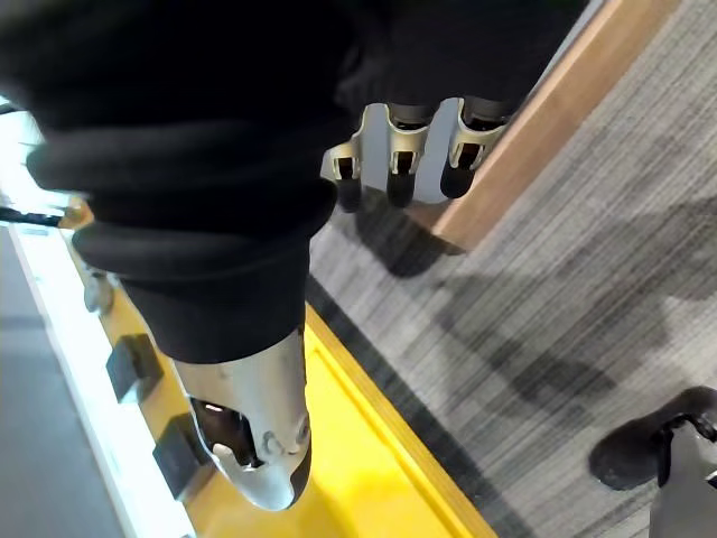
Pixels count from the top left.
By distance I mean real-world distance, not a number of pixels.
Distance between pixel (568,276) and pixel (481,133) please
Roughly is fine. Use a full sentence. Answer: The distance of pixel (568,276) from pixel (481,133) is about 48cm.
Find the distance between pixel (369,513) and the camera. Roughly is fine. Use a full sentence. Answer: The distance between the lens and pixel (369,513) is 42cm.
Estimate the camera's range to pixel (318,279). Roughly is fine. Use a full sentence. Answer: Pixel (318,279) lies at roughly 75cm from the camera.
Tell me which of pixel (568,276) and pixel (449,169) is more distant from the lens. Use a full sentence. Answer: Looking at pixel (568,276) and pixel (449,169), the one further back is pixel (568,276).
